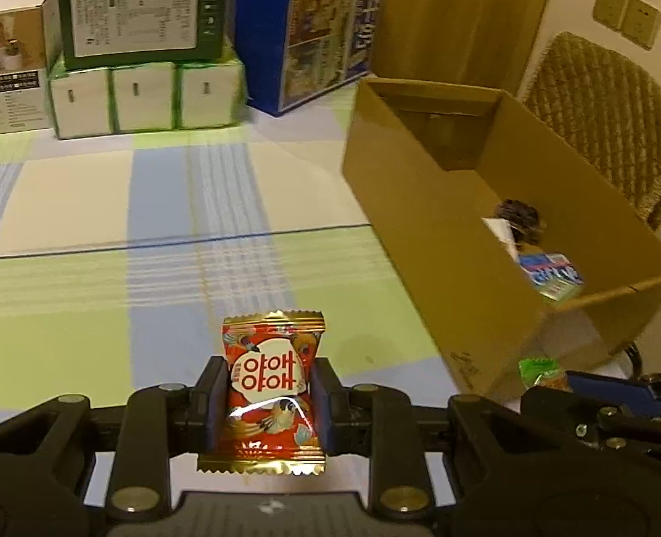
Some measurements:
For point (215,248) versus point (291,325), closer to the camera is point (291,325).
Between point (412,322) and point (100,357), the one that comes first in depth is point (100,357).
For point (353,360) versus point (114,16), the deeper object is point (114,16).
